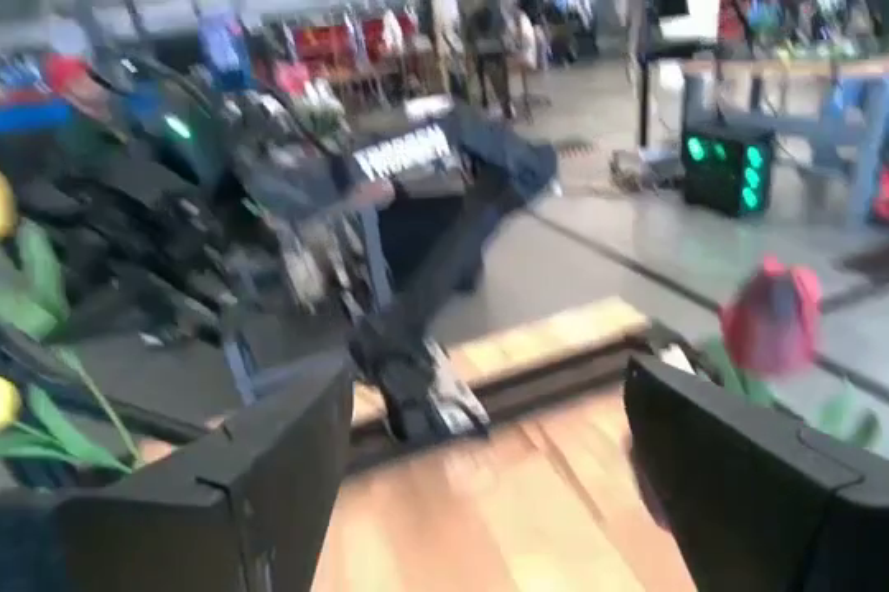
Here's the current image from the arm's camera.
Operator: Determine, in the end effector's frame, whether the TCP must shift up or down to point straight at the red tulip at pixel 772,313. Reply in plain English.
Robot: To aim directly at the red tulip at pixel 772,313, the end effector must shift, in its own frame, down.
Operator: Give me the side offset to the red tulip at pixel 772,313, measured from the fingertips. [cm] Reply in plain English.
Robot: The arm's lateral step to align the jaws with the red tulip at pixel 772,313 is 13 centimetres right.
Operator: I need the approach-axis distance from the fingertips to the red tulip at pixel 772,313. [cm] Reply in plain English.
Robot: For the fingertips to be even with the red tulip at pixel 772,313, the arm must advance 10 centimetres.
